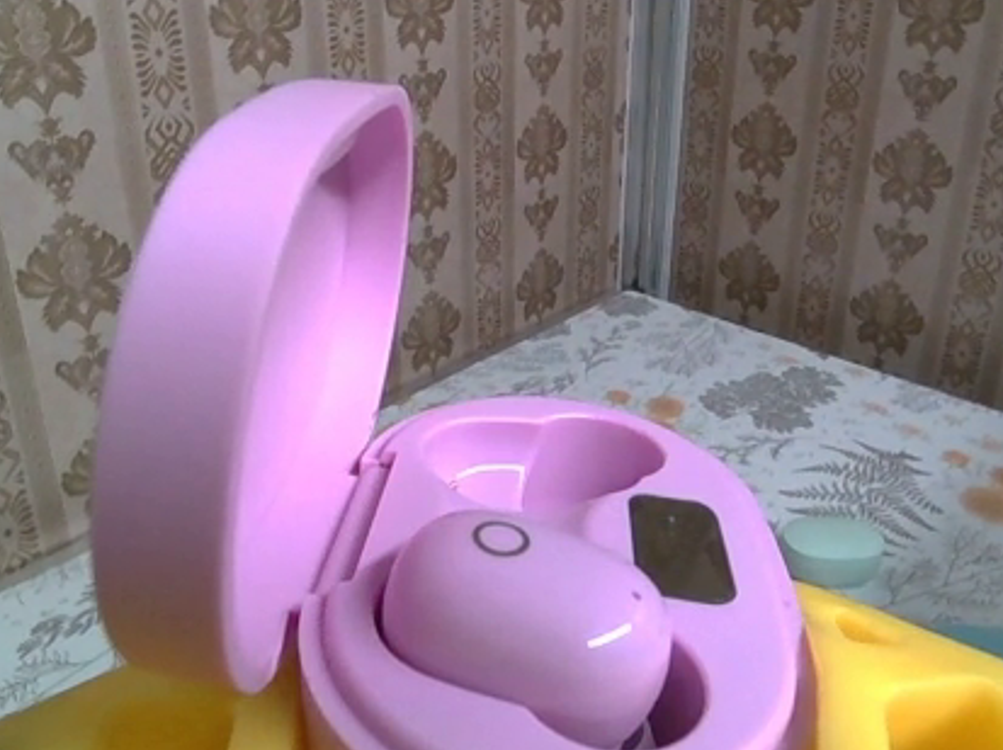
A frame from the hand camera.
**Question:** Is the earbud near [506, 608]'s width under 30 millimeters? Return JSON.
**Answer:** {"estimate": true}

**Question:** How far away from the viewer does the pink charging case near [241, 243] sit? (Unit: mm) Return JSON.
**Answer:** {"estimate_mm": 51}

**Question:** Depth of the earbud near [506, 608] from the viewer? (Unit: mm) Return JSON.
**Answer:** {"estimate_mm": 63}

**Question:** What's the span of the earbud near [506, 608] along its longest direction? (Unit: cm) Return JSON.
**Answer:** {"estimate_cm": 2}

